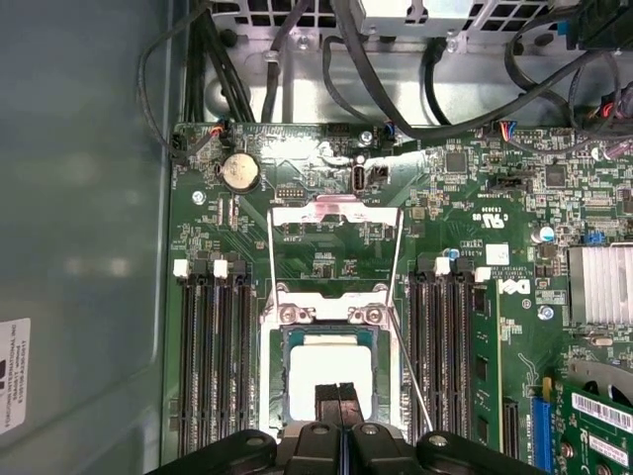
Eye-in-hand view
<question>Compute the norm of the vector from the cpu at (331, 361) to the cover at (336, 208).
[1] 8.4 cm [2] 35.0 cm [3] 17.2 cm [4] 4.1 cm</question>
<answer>1</answer>
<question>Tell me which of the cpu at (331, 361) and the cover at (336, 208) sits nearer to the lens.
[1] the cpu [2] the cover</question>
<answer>2</answer>
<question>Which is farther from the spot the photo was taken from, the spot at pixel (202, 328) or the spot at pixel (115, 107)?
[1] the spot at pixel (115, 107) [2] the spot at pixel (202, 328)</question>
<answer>2</answer>
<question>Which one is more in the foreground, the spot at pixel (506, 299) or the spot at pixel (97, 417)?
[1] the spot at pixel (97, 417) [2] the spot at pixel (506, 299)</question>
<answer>1</answer>
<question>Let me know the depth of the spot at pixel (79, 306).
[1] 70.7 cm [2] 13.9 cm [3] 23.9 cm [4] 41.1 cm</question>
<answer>2</answer>
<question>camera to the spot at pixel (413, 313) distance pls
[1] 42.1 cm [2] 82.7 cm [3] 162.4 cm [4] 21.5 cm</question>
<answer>4</answer>
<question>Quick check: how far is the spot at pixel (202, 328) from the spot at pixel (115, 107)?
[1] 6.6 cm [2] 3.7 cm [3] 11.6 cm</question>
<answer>3</answer>
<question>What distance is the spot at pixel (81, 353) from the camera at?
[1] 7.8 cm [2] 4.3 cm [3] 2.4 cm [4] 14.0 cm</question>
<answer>4</answer>
